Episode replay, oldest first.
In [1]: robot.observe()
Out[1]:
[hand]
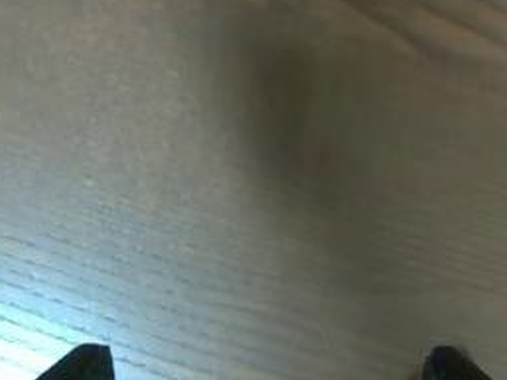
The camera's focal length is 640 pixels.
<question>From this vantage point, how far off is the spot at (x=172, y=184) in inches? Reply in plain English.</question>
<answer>Maybe 10.8 inches.</answer>
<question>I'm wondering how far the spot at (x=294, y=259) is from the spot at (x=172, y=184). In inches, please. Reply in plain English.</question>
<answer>Looks like 2.4 inches.</answer>
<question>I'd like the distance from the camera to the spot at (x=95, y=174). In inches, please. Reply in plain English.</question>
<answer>Looks like 10.6 inches.</answer>
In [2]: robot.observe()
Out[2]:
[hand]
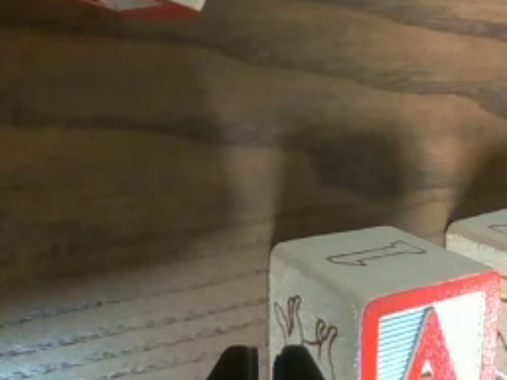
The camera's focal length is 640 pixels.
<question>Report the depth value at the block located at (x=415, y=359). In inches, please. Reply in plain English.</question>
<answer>Roughly 4.1 inches from the viewpoint.</answer>
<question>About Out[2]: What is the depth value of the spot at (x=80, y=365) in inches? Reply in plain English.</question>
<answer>The camera is 4.4 inches from the spot at (x=80, y=365).</answer>
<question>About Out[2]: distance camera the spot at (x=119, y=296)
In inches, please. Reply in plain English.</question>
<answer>Its depth is about 4.4 inches.</answer>
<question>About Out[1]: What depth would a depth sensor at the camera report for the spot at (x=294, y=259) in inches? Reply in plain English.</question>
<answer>About 11.1 inches.</answer>
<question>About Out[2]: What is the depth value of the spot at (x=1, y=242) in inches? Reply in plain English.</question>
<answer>I'd estimate 4.0 inches.</answer>
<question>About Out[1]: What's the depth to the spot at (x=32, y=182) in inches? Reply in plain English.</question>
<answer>Around 10.5 inches.</answer>
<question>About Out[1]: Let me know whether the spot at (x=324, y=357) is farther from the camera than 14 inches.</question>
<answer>No</answer>
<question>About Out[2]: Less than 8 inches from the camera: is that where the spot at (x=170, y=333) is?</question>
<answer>Yes</answer>
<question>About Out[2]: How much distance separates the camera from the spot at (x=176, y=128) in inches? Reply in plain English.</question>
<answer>Approximately 4.3 inches.</answer>
